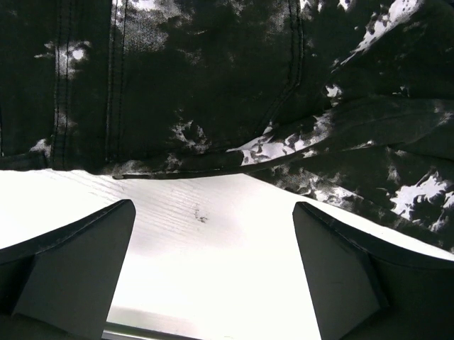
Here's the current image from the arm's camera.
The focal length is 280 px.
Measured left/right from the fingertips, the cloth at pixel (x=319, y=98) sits 9.4 cm right.
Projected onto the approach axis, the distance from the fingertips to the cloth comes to 13.7 cm.
